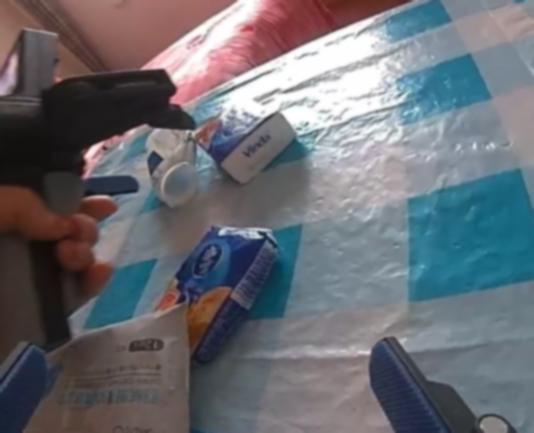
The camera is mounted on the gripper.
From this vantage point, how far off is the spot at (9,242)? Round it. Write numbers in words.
six inches

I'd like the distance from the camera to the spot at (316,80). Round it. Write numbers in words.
twelve inches

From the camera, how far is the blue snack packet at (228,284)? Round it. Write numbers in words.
seven inches

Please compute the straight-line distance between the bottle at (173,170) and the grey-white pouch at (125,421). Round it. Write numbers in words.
seven inches

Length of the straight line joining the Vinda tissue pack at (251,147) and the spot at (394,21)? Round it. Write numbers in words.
seven inches

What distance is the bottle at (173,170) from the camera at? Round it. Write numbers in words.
eleven inches

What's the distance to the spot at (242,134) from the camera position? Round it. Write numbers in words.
ten inches

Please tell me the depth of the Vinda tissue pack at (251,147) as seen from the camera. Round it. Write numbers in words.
ten inches

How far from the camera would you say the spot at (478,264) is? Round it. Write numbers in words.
five inches

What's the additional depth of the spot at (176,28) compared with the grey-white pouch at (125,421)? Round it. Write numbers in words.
one hundred inches

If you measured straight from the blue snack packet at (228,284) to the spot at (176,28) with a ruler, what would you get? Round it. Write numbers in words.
one hundred sixteen inches

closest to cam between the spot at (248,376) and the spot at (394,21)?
the spot at (248,376)

